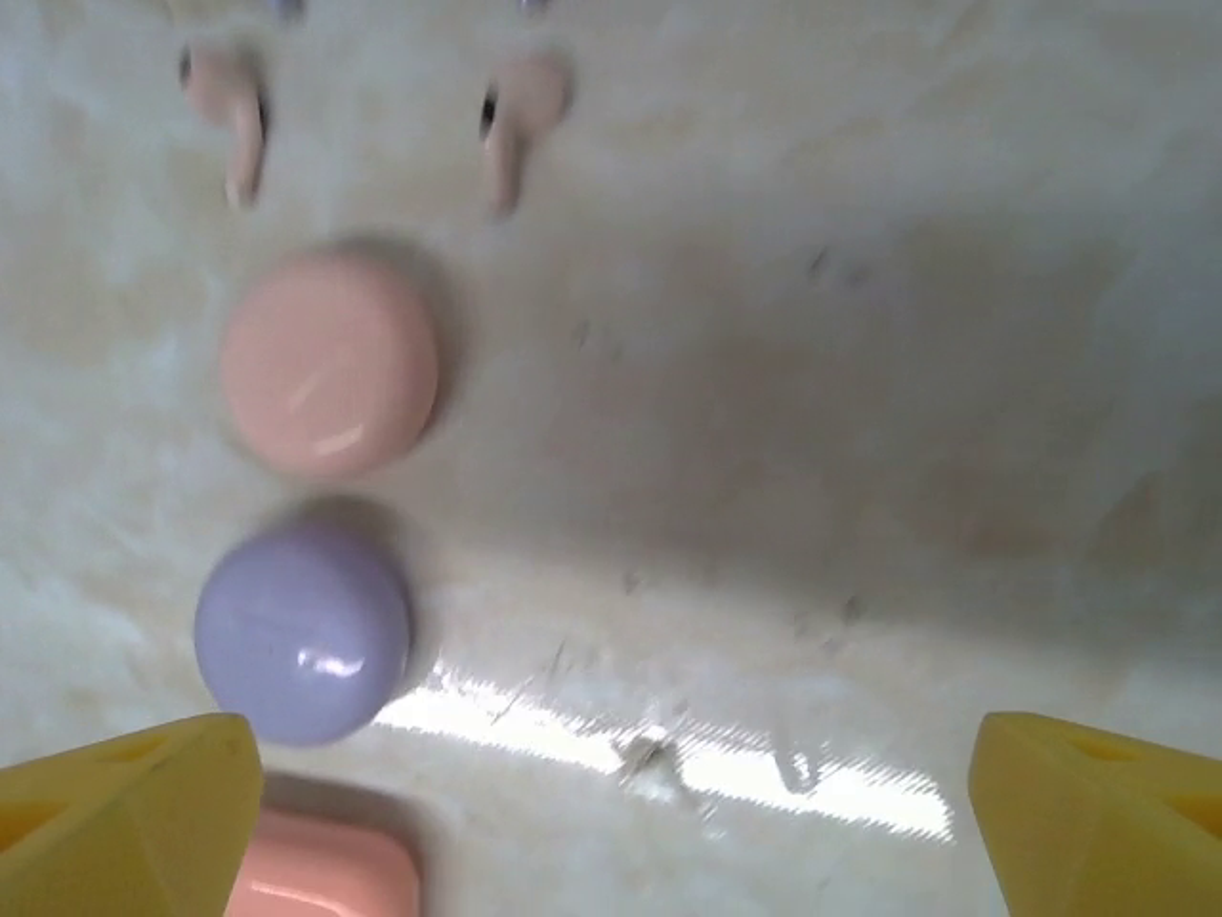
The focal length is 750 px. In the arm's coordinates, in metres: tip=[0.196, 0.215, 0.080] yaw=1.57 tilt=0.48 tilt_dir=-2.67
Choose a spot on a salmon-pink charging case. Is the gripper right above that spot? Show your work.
Salmon-pink charging case: pixel (308, 868)
Where the gripper would land: (687, 621)
Error right in the image ≈ -0.082 m
Error up in the image ≈ -0.055 m
Image right, in the arm's axes = (cos(yaw), sin(yaw)) = (cos(1.57), sin(1.57)) = (0.001, 1.000)
Image up, in the arm's axes = (-sin(yaw), cos(yaw)) = (-1.000, 0.001)
Move = error right × image right + error up × image up = -0.082 × (0.001, 1.000) + (-0.055) × (-1.000, 0.001) = (0.055, -0.082) m
Goal = tip + move = (0.196, 0.215) + (0.055, -0.082) = (0.251, 0.133) m
Distance to move = √(0.055² + (-0.082)²) = 0.099 m
Lined up (within 0.02 m)? 0.099 ≥ 0.02, so no
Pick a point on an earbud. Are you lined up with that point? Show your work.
Earbud: pixel (218, 81)
Where the gripper would land: (687, 621)
Error right in the image ≈ -0.104 m
Error up in the image ≈ 0.120 m
Image right, in the arm's axes = (cos(yaw), sin(yaw)) = (cos(1.57), sin(1.57)) = (0.001, 1.000)
Image up, in the arm's axes = (-sin(yaw), cos(yaw)) = (-1.000, 0.001)
Move = error right × image right + error up × image up = -0.104 × (0.001, 1.000) + 0.120 × (-1.000, 0.001) = (-0.120, -0.104) m
Goal = tip + move = (0.196, 0.215) + (-0.120, -0.104) = (0.076, 0.111) m
Distance to move = √((-0.120)² + (-0.104)²) = 0.159 m
Lined up (within 0.02 m)? 0.159 ≥ 0.02, so no
